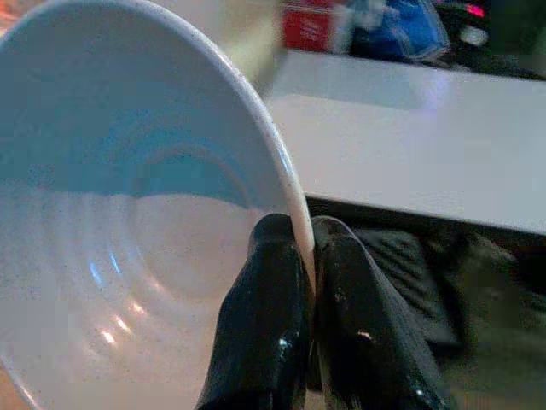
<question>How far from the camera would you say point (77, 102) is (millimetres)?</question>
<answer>Roughly 128 mm</answer>
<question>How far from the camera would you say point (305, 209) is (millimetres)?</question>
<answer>Roughly 77 mm</answer>
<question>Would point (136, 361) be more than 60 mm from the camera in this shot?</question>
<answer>Yes</answer>
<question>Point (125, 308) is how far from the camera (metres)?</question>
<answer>Roughly 0.153 m</answer>
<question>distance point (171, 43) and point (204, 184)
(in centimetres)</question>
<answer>Roughly 5.5 cm</answer>
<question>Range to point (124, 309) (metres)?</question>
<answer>Roughly 0.153 m</answer>
